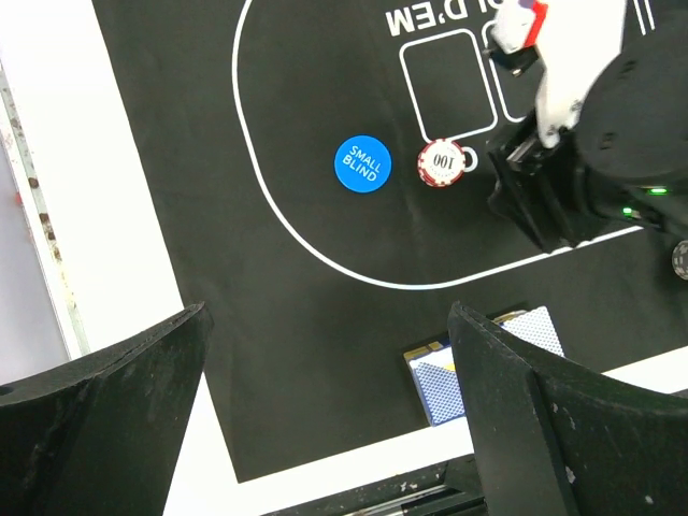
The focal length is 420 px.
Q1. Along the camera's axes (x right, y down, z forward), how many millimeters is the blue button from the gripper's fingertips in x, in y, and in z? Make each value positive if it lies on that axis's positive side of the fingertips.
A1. (20, -111, 223)

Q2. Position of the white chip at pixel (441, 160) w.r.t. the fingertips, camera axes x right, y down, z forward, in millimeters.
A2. (90, -109, 221)

